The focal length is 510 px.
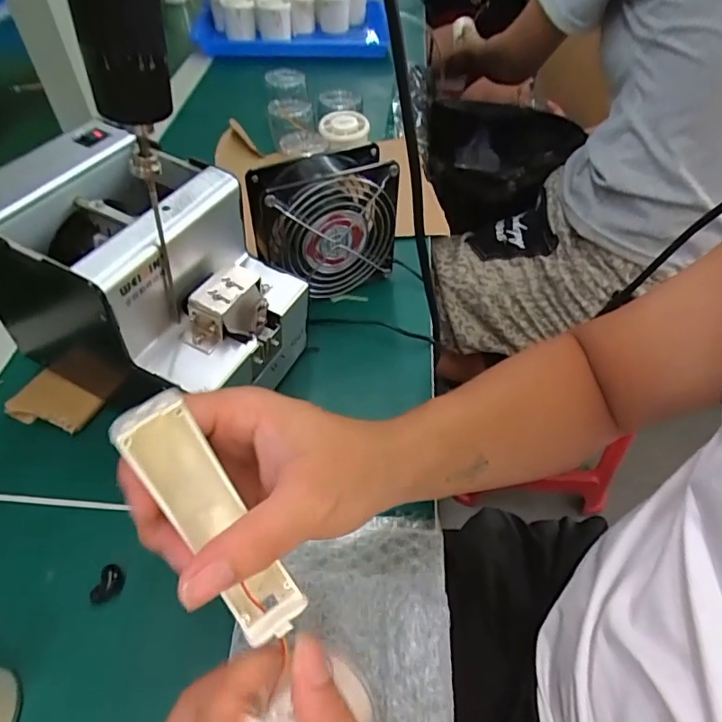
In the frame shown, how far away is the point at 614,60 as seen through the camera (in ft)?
2.18

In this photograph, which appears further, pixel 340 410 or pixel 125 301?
pixel 340 410

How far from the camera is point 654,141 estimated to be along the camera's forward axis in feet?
1.98

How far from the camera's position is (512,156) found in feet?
3.08

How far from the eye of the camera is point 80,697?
11.85 inches

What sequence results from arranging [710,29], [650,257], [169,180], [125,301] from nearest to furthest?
[125,301] < [169,180] < [710,29] < [650,257]

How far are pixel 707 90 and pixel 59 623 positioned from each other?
2.480 feet

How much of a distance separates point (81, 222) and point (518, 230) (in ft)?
2.05

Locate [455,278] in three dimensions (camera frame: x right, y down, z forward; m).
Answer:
(0.144, -0.126, 0.779)

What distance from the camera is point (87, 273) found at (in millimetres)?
267

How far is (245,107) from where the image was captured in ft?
2.27

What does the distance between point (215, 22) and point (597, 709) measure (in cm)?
110.5

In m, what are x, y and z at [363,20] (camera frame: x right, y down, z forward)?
(0.005, -0.807, 1.206)

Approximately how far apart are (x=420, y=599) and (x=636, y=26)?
0.67 m

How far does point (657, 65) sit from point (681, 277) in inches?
15.85

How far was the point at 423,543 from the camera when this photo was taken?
0.34 metres

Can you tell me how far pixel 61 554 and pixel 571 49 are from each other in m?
0.92

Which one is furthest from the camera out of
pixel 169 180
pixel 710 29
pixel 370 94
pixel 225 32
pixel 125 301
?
pixel 225 32

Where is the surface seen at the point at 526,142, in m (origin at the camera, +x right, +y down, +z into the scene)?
(0.299, -0.395, 0.922)

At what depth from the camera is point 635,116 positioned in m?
0.61

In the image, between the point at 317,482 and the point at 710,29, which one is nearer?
the point at 317,482

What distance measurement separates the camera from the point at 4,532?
0.34 metres

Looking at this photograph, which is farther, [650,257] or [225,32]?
[225,32]
